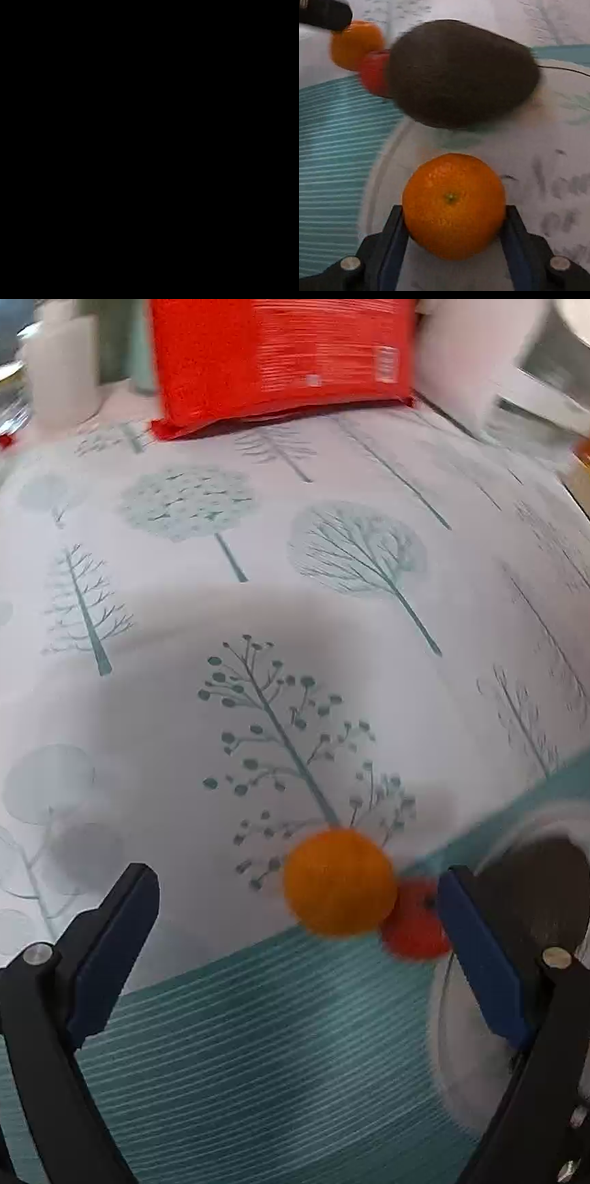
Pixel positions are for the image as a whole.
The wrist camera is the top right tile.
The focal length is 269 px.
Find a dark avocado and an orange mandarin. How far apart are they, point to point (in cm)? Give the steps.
Dark avocado: at (462, 72), depth ≈ 11.7 cm
Orange mandarin: at (453, 205), depth ≈ 9.8 cm
Gap in the image plane ≈ 5.5 cm
Depth gap = 11.7 - 9.8 = 1.9 cm
Distance = sqrt(gap in the image plane^2 + depth gap^2) = sqrt(5.5^2 + 1.9^2) = 5.8 cm
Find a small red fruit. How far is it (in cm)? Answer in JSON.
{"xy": [373, 72], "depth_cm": 14.9}
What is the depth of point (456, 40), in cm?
11.8
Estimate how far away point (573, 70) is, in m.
0.164
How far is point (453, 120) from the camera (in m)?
0.128
